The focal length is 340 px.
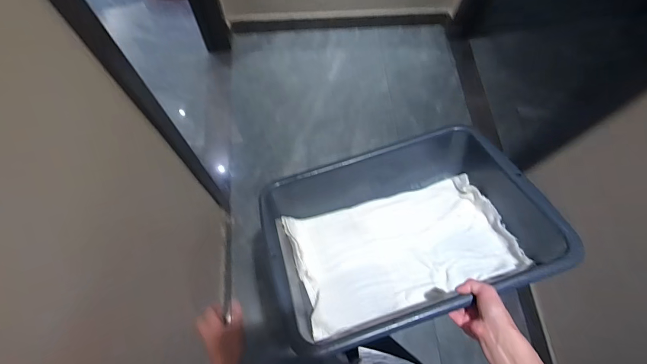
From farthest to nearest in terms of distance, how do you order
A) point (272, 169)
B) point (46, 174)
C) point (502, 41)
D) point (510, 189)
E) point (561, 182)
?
point (502, 41), point (272, 169), point (561, 182), point (510, 189), point (46, 174)

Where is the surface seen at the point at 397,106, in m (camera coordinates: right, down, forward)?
(0.372, -0.379, 1.711)

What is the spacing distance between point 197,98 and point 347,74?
0.782 metres

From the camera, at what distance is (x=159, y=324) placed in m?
0.727

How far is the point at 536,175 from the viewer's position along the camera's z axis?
3.581ft

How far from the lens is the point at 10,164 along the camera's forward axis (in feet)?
1.451

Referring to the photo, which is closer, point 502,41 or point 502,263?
point 502,263

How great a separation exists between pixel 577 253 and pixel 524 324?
1.008 metres

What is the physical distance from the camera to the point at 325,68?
179.3 centimetres

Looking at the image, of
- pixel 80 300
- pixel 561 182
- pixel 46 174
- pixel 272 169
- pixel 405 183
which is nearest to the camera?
pixel 46 174

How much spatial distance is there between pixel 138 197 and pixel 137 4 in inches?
68.76

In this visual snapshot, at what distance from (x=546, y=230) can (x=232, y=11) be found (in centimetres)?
165.3

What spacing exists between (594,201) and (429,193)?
17.38 inches

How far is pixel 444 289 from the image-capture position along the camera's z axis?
679 mm

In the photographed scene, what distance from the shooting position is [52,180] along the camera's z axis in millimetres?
512

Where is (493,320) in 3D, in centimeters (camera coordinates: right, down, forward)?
(23.9, 19.5, 47.8)

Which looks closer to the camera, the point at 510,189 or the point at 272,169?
the point at 510,189

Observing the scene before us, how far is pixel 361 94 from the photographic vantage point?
1.685 m

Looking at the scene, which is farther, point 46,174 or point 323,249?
point 323,249

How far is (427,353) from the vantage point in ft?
4.228

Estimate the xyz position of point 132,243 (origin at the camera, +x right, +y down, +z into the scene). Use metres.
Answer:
(-0.383, 0.123, 0.679)

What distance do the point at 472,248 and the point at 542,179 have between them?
51.0cm

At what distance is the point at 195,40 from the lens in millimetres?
1829
